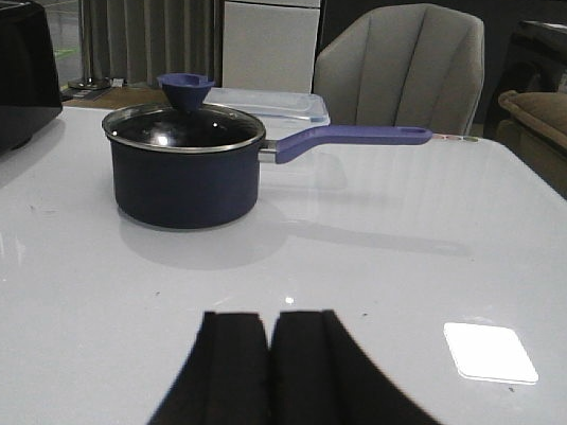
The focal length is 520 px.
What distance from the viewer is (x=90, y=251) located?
485 mm

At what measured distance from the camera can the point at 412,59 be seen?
1494 millimetres

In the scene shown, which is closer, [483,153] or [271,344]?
[271,344]

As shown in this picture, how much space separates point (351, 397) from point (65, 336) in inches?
13.58

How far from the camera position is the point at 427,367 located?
1.270ft

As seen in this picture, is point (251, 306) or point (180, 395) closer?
point (180, 395)

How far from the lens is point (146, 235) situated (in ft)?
1.712

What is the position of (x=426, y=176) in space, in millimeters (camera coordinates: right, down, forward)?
(197, -50, 730)

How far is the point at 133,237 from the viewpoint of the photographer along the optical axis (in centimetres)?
51.5

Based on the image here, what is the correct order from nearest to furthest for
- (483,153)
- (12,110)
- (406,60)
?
1. (12,110)
2. (483,153)
3. (406,60)

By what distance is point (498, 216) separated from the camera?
2.075 feet

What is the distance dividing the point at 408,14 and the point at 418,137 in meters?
1.066

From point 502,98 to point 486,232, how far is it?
127.1cm

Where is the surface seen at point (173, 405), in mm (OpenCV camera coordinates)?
(-18, 31, 83)

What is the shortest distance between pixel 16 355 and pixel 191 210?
21.9 centimetres

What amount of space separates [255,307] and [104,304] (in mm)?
122

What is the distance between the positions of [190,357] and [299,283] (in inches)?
14.78

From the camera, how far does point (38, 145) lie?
715mm

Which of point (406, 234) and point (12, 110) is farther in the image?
point (12, 110)

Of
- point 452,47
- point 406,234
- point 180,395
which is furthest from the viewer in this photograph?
point 452,47

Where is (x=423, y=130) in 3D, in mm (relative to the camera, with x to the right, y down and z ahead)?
(149, -87, 565)

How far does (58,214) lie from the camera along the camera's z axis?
1.784 feet

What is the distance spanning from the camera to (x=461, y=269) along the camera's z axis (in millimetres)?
517
